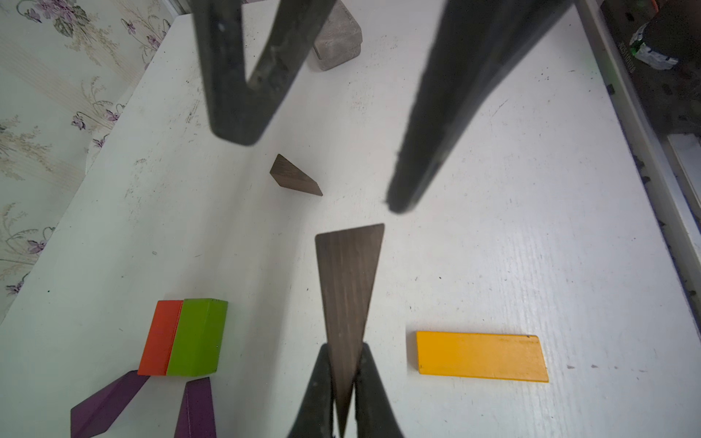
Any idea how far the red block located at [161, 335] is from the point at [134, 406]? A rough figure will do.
approx. 8 centimeters
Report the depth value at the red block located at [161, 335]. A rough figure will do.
approx. 23 centimeters
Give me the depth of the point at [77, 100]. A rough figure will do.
approx. 41 centimeters
